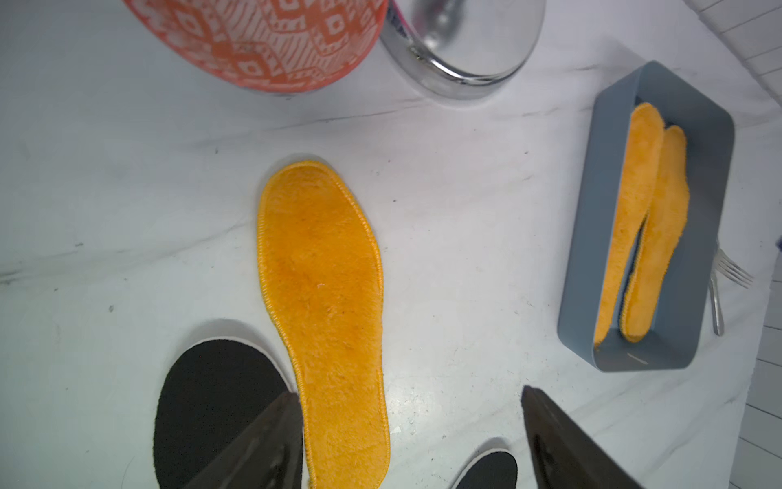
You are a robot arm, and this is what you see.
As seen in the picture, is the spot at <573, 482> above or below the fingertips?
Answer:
The spot at <573, 482> appears below the fingertips in the picture.
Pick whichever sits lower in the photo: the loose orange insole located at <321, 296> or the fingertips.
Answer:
The fingertips are lower in the photo.
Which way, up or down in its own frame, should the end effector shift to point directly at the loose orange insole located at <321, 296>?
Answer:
Go down.
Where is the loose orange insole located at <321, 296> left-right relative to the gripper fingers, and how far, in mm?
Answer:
Something like 55 millimeters left.
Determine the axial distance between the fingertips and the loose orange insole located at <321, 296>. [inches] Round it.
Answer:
About 4 inches, forward only.
